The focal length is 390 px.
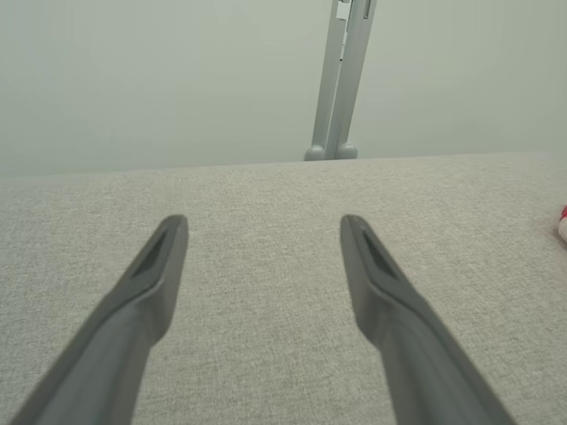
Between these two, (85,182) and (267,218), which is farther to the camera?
(85,182)

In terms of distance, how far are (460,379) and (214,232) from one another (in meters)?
0.218

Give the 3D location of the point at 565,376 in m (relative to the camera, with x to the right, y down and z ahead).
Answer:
(0.143, 0.084, 0.202)

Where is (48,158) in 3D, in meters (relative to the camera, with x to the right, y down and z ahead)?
(-0.394, -0.091, 0.603)

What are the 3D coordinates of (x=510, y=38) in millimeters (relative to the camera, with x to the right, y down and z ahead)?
(437, -335, 754)

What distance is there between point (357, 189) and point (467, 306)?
0.144m

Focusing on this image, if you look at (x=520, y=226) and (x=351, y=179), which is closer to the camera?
(x=520, y=226)

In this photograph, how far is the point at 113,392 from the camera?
62 millimetres

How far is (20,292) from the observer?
0.204 meters

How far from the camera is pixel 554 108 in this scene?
2.913ft

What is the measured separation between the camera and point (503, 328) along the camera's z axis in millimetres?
224

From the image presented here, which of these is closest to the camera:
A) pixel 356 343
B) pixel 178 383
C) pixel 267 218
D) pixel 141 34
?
pixel 178 383

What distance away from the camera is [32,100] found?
550mm

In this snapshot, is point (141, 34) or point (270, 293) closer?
point (270, 293)

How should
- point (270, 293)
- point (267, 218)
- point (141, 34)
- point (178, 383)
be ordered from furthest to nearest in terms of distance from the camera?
1. point (141, 34)
2. point (267, 218)
3. point (270, 293)
4. point (178, 383)

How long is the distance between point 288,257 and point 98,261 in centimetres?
12.2

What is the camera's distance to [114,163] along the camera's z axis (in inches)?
25.34

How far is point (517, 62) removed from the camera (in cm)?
78.8

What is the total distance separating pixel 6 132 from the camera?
562 mm

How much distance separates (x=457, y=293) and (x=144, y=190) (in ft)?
0.808

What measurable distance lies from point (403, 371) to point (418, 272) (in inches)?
7.65

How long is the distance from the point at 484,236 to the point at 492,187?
0.341 feet

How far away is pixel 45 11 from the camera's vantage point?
495 mm
